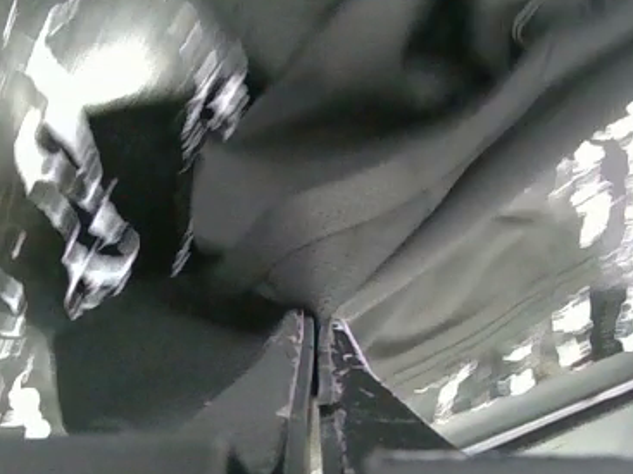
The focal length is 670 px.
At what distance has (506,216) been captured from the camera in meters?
0.38

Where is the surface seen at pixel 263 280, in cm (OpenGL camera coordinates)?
(-2.3, -1.8, -28.6)

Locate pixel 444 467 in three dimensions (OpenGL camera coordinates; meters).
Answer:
(0.006, -0.012, -0.033)

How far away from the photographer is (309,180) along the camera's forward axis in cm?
28.3

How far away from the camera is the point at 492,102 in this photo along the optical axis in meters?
0.31

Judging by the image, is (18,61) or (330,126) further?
(330,126)

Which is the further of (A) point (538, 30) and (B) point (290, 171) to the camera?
(A) point (538, 30)

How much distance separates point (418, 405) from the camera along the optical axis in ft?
1.26

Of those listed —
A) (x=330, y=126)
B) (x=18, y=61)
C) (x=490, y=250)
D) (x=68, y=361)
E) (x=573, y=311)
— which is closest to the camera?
(x=18, y=61)

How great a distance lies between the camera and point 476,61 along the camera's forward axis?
321 mm

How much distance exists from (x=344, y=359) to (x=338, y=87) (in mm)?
204

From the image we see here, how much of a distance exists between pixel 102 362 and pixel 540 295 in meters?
0.26

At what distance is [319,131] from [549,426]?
0.28 m

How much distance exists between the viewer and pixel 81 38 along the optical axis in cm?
25.8

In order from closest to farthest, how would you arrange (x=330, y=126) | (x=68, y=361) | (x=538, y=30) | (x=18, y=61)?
(x=18, y=61) < (x=68, y=361) < (x=330, y=126) < (x=538, y=30)

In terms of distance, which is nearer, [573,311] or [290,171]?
[290,171]

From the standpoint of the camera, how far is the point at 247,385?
99mm

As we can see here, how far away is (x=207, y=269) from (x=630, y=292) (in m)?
0.30

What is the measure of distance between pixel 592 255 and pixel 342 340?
0.34 m

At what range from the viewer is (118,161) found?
0.901 feet

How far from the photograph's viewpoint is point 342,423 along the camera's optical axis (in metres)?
0.09

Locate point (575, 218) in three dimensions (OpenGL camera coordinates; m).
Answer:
(0.158, 0.012, -0.408)

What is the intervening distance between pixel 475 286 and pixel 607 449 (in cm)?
19.8
